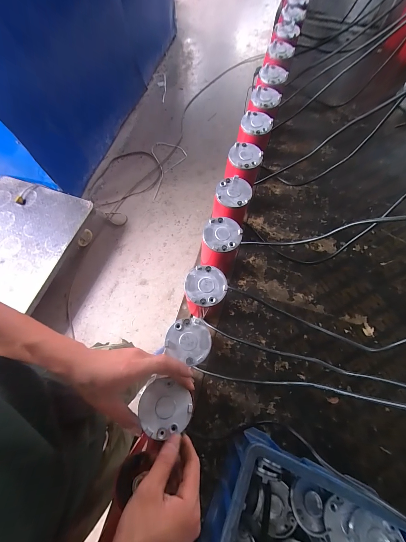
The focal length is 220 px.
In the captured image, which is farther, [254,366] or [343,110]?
[343,110]

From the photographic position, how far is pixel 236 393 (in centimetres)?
49.5

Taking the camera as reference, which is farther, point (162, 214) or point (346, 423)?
point (162, 214)

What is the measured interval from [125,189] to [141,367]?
1.700 m

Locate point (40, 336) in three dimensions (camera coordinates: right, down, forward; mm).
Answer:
(-230, 92, 317)

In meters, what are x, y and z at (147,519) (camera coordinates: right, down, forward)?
(-0.056, 0.249, 0.224)

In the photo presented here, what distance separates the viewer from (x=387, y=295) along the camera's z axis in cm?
57.4

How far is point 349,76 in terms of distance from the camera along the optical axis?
835mm

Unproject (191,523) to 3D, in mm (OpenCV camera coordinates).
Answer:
(-11, 260, 230)

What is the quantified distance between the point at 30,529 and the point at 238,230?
49.2 centimetres

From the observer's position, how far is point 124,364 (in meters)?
0.290

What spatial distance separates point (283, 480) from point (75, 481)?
349 millimetres

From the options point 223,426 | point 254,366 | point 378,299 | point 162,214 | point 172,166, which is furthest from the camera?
point 172,166

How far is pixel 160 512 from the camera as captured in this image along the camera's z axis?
22.8cm

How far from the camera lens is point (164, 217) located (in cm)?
160.9

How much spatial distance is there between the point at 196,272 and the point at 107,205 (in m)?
1.514

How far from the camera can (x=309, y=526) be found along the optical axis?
0.363 metres

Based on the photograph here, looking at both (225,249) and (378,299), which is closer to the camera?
(225,249)

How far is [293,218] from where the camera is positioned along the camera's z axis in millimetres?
652

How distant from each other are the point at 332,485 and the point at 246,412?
18.5 cm

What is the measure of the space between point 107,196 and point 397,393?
184.2 centimetres

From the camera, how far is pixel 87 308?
139.1 centimetres

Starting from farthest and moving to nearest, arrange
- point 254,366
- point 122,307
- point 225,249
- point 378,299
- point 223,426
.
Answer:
point 122,307 → point 378,299 → point 254,366 → point 223,426 → point 225,249
